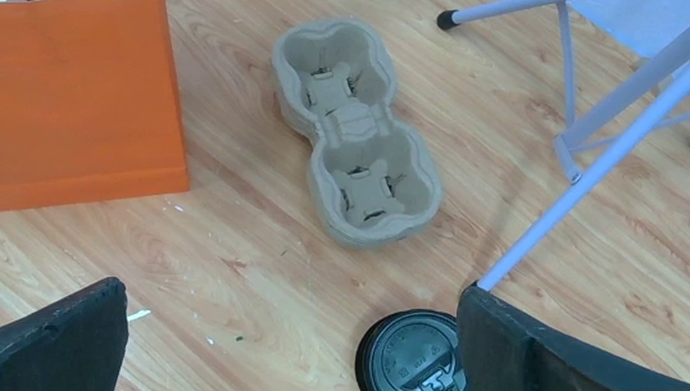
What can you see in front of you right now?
A grey molded two-cup carrier sits on a light wood-look surface, with an orange item, black lids and pale metal legs around it.

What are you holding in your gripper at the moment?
Nothing visible

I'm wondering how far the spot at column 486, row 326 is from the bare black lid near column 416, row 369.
about 33.4 cm

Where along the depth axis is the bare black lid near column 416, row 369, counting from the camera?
about 43.5 cm

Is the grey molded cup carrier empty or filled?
Empty

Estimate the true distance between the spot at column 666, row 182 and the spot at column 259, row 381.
about 48.8 cm

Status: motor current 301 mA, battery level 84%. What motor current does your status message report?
The reported motor current is 301 mA.

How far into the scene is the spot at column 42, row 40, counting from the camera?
about 27.8 cm

